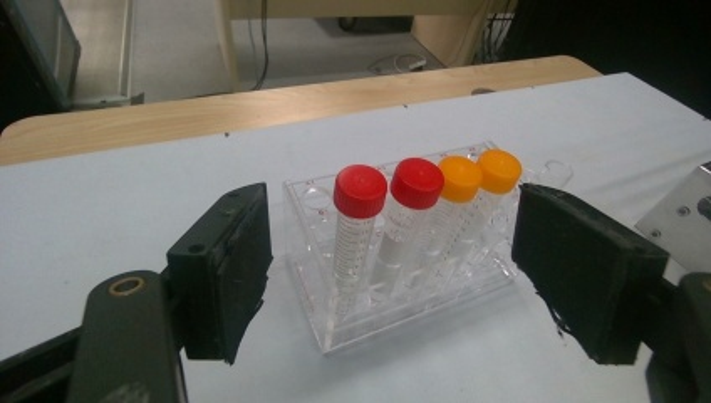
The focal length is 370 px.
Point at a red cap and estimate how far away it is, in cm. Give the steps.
Location: (361, 192)
Edges: (334, 192), (386, 192)
Size in the image = 386 - 334 = 52 px
Physical size ~ 2.0 cm
Depth = focal length * physical size / size in the image = 370 * 2.0 / 52 = 14.2 cm
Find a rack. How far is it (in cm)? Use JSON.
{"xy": [420, 294], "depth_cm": 23.5}
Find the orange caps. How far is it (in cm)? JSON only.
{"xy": [477, 177], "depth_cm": 16.3}
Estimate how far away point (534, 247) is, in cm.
9.4
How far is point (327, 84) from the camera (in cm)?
47.7
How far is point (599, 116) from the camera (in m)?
0.46
